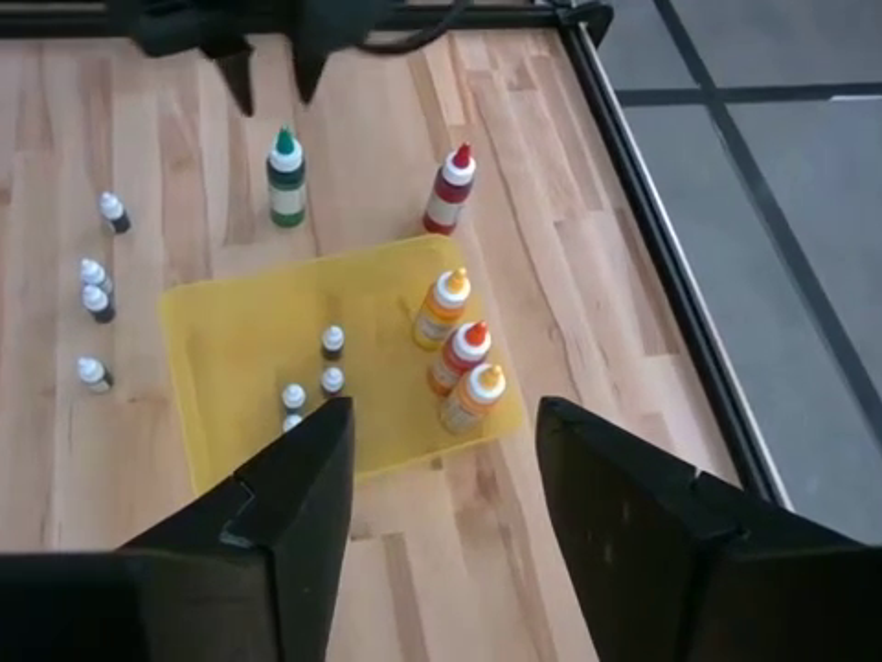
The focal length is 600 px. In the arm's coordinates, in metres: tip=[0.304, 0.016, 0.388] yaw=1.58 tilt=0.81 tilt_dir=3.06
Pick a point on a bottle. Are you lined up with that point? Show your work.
Bottle: at (447, 296)
Spot straight below the gripper: (368, 573)
Error right in the picture ≈ 0.054 m
Error up in the picture ≈ 0.199 m
Picture right, in the arm's axes = (cos(yaw), sin(yaw)) = (cos(1.58), sin(1.58)) = (-0.009, 1.000)
Picture up, in the arm's axes = (-sin(yaw), cos(yaw)) = (-1.000, -0.009)
Move = error right · picture right + error up · picture up = 0.054 · (-0.009, 1.000) + 0.199 · (-1.000, -0.009) = (-0.199, 0.052) m
Target = tip + move = (0.304, 0.016) + (-0.199, 0.052) = (0.105, 0.068) m
Length of the move = √((-0.199)² + 0.052²) = 0.206 m
Lined up (within 0.02 m)? 0.206 ≥ 0.02, so no
